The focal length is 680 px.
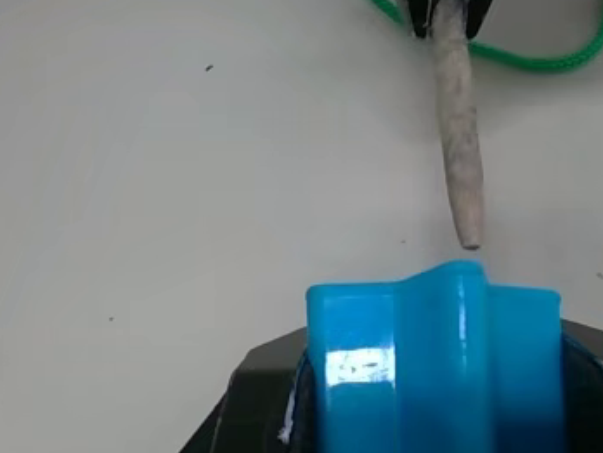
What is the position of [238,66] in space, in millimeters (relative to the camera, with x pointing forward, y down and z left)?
(130, -29, 11)

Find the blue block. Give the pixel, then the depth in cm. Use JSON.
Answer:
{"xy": [439, 407], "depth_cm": 7.3}

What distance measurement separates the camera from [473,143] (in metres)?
0.102

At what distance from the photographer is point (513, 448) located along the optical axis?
74 millimetres

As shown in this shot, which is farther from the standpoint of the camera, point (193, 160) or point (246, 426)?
point (193, 160)

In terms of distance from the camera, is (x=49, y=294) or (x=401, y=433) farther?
(x=49, y=294)

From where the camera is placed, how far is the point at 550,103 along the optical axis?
11.7 cm

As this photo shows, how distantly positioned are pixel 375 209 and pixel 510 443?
0.161 ft

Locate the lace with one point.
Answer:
(543, 63)

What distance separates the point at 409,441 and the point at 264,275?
0.142ft

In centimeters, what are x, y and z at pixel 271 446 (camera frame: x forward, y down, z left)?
(6.5, 2.2, 0.3)

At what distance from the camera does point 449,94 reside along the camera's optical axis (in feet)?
0.339

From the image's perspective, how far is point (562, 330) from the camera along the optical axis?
82mm

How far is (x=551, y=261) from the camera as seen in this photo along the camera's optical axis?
10.4 centimetres

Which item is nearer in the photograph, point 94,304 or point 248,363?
point 248,363

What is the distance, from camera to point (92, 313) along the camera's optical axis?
0.366 feet

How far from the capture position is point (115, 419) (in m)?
0.103
